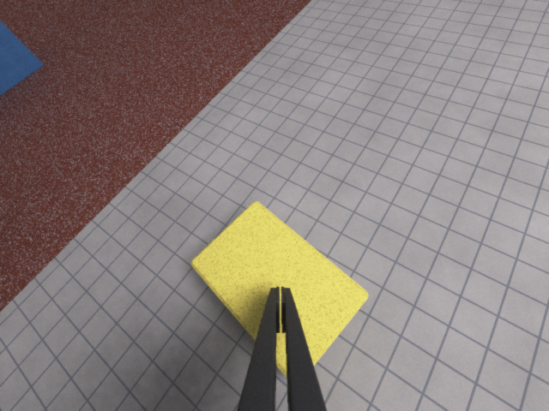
**Question:** Estimate the distance between the camera and the sponge seen at column 274, row 263. Use centimeters.
**Answer:** About 16.0 cm from the camera.

**Question:** Estimate the distance between the camera and the spot at column 135, row 402. Use centimeters.
**Answer:** About 16.1 cm from the camera.

**Question:** Estimate the distance between the camera and the spot at column 459, row 178. Use centimeters.
**Answer:** About 19.7 cm from the camera.

**Question:** Estimate the distance between the camera and the spot at column 315, row 171. Use centimeters.
**Answer:** About 22.1 cm from the camera.

**Question:** Estimate the distance between the camera and the spot at column 356, row 360. Use centimeters.
**Answer:** About 15.3 cm from the camera.

**Question:** Estimate the distance between the camera and the spot at column 219, row 181. Use centimeters.
**Answer:** About 23.2 cm from the camera.

